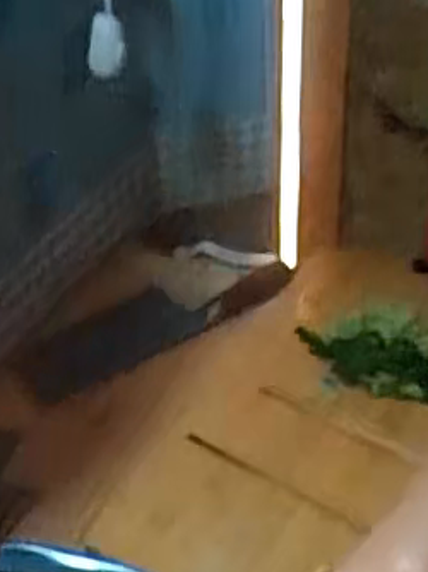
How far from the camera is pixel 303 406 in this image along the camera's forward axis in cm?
91.5

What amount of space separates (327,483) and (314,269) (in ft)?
0.922

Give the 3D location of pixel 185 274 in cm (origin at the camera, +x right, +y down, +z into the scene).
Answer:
(-3.4, -1.2, 116.1)

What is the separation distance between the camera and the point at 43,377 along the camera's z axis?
95.4 centimetres

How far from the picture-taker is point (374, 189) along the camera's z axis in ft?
3.860

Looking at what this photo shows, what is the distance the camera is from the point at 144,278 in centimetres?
114.8

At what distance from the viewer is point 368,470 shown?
849 millimetres

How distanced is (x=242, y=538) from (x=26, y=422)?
0.241 metres

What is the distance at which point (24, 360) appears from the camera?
956 millimetres

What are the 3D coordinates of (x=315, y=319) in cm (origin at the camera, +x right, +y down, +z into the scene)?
(10.1, 3.5, 99.0)

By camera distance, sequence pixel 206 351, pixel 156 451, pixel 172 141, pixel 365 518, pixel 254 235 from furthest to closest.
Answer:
pixel 254 235 → pixel 172 141 → pixel 206 351 → pixel 156 451 → pixel 365 518

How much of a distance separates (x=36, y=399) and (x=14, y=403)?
27 millimetres

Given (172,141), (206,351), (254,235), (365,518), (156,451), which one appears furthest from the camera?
(254,235)

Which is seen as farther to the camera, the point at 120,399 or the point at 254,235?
the point at 254,235

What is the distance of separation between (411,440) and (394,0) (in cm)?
45.2

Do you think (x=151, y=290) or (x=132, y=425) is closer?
(x=132, y=425)

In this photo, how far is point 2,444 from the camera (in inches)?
34.65

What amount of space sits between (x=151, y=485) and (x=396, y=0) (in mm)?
551

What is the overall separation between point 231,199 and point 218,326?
304mm

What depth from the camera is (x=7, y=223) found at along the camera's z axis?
3.320 feet

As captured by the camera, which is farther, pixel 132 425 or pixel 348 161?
pixel 348 161

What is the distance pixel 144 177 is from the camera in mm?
1128

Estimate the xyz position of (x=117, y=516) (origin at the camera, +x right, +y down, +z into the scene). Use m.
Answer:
(-0.084, 0.201, 0.834)
